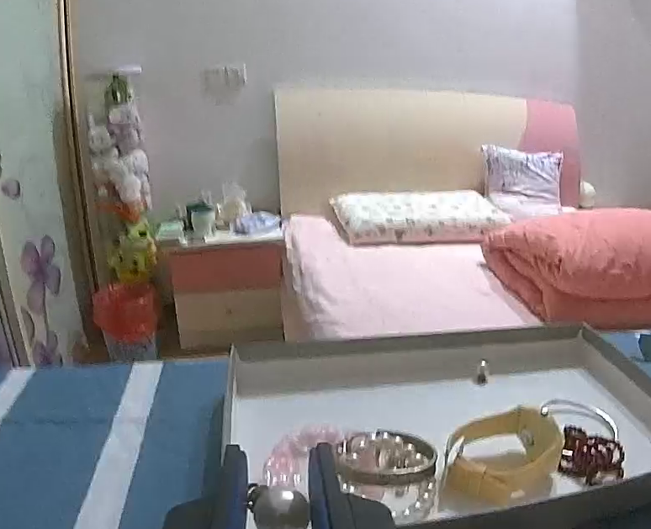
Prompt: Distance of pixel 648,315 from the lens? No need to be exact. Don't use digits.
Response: Four feet

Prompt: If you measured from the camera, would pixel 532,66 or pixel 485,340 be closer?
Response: Pixel 485,340

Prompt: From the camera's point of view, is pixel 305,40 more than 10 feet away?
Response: No

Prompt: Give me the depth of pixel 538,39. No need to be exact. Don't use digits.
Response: Seven feet

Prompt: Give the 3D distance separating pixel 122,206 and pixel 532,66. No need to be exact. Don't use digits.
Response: Seven feet

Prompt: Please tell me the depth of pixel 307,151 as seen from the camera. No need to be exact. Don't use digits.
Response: Seven feet

